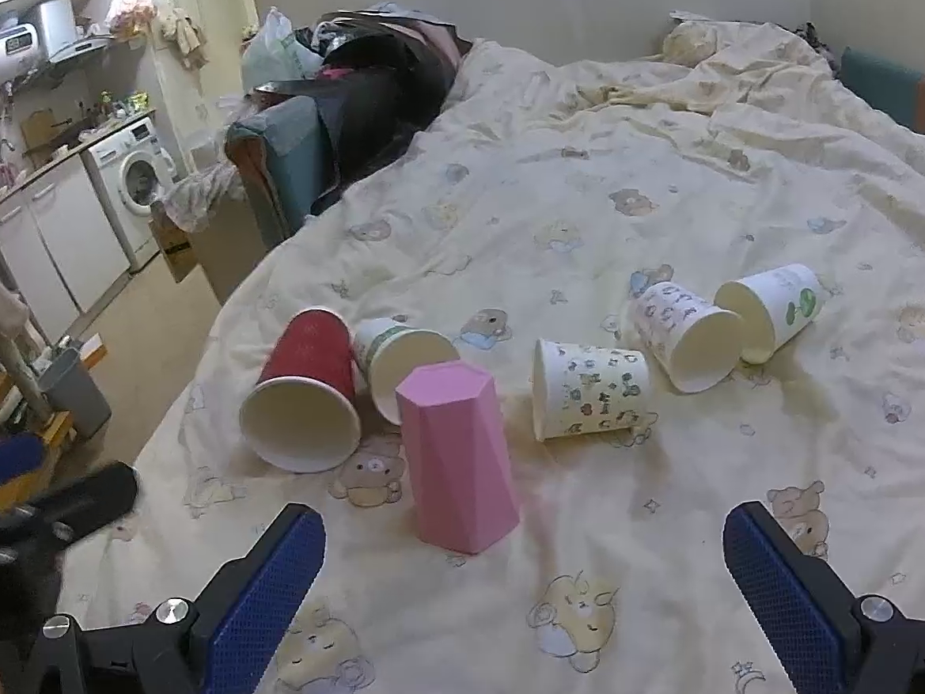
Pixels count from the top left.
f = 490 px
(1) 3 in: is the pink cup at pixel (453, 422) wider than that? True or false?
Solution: false
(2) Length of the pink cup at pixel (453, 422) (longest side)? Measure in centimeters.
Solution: 11.0
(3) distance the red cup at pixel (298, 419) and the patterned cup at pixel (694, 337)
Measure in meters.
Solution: 0.279
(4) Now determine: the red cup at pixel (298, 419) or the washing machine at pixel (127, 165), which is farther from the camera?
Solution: washing machine
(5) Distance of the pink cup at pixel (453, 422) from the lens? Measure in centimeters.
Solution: 23.8
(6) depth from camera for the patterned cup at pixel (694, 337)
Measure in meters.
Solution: 0.324
